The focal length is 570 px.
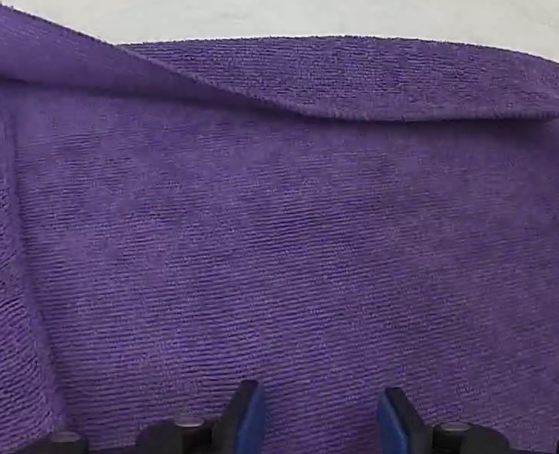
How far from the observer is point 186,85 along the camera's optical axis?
0.210 metres

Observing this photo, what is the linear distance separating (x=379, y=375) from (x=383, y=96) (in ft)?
0.370

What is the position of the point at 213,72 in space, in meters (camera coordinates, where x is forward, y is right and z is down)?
(0.221, -0.027, -0.062)

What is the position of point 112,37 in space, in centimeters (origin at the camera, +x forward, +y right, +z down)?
(27.7, -8.8, -9.9)

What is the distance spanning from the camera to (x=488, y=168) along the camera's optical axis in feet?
0.691

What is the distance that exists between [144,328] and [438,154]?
127 mm

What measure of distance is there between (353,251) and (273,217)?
0.029m

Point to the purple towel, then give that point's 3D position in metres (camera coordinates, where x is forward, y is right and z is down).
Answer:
(308,231), at (0.189, 0.010, 0.002)

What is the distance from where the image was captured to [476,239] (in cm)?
19.3

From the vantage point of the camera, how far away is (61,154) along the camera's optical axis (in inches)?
7.74

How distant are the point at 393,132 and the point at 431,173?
2.3cm

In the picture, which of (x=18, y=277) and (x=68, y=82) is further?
(x=68, y=82)

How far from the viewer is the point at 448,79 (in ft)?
0.752

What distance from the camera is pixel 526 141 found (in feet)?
0.719

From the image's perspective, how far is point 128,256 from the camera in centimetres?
17.7

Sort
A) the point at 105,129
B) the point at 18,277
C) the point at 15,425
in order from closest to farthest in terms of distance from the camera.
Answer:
the point at 15,425, the point at 18,277, the point at 105,129

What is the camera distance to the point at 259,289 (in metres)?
0.176
